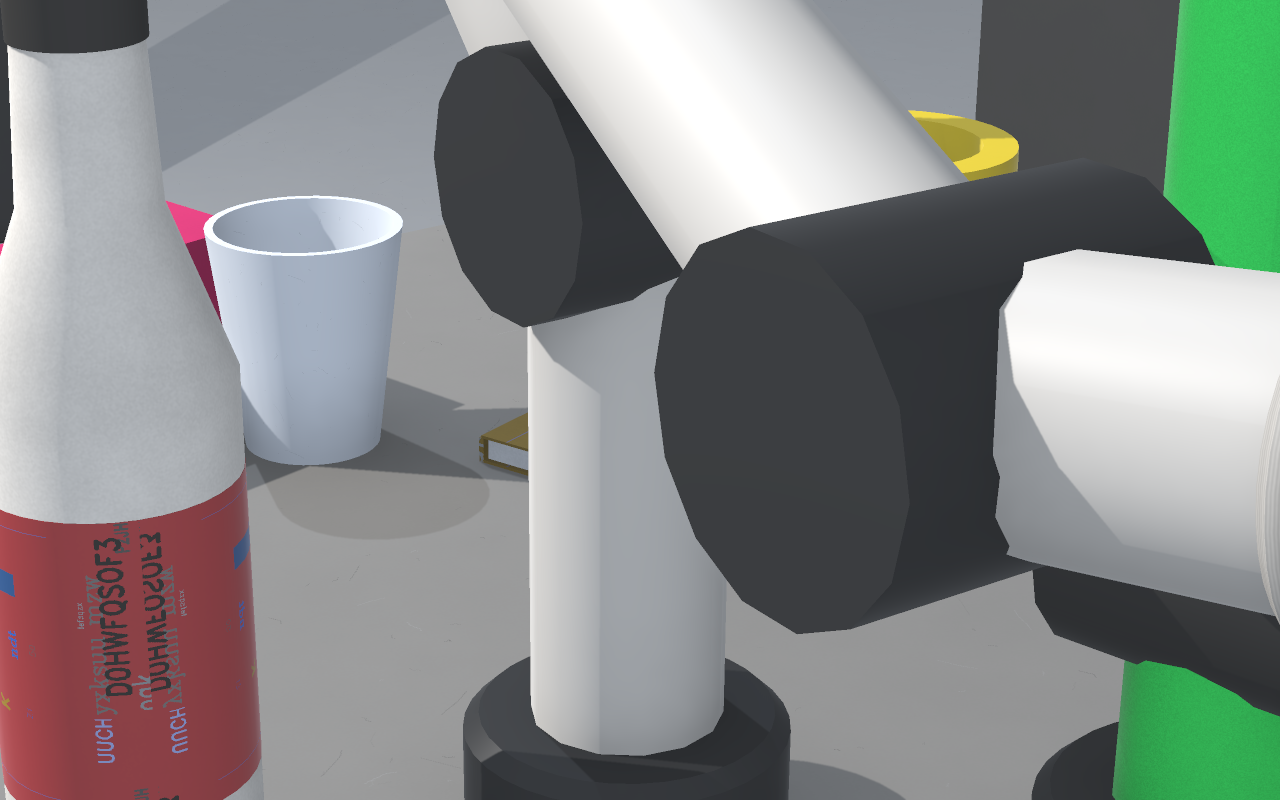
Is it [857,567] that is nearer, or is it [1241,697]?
[857,567]

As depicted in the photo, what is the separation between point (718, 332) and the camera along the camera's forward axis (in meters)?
0.38

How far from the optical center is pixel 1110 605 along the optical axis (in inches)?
21.40

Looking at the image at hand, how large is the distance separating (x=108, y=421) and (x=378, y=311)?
31.8 cm

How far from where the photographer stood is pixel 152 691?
542 mm

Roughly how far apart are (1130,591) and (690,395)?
7.33 inches

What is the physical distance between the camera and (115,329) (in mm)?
516

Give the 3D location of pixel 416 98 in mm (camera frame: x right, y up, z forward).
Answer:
(-412, 555, 4506)

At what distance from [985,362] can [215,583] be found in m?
0.24

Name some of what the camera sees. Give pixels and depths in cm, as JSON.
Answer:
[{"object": "cup", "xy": [308, 320], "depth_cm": 81.7}]

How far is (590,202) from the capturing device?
1.710 ft

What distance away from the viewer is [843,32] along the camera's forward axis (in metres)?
5.02

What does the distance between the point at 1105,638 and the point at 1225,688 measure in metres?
0.03

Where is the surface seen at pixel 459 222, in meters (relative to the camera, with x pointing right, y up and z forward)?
(-0.042, 0.041, 0.565)

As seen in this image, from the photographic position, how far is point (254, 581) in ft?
2.49

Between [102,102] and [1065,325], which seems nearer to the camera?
[1065,325]

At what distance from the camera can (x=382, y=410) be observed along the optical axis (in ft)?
2.82

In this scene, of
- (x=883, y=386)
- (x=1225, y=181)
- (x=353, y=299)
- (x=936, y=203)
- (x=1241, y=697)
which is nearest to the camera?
(x=883, y=386)
